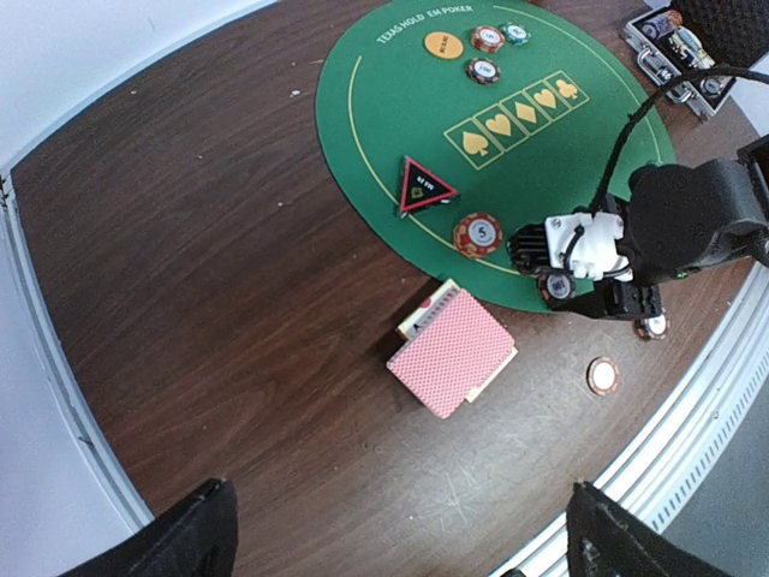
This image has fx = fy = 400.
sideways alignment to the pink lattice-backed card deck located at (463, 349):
right: 53 millimetres
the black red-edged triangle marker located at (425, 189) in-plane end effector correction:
right: 26 millimetres / up: 28 millimetres
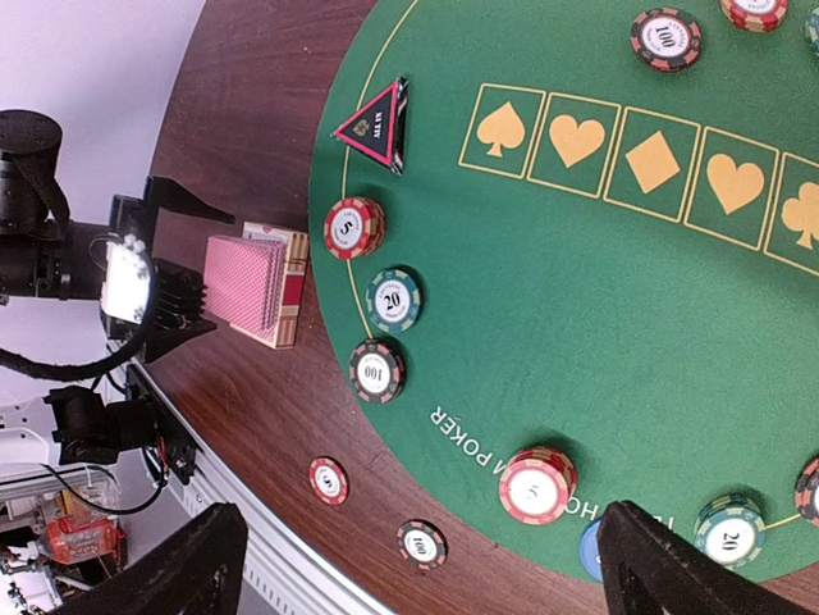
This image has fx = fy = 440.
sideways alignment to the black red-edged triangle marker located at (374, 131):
left: 30 millimetres
